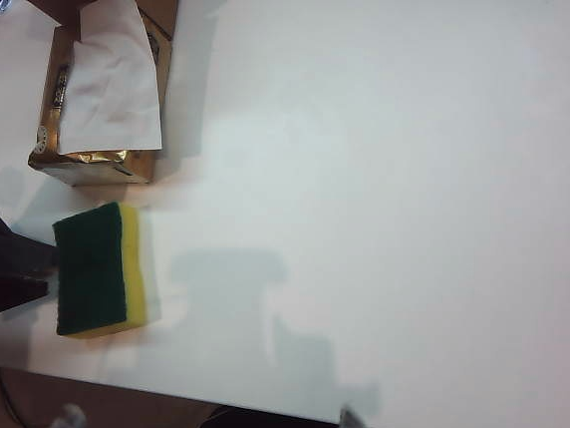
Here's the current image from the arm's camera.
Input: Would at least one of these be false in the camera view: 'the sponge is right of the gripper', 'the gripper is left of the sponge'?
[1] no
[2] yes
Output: 2
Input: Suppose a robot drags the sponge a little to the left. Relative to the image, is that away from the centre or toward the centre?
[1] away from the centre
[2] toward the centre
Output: 1
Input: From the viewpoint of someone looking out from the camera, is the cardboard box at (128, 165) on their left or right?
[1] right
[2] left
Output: 2
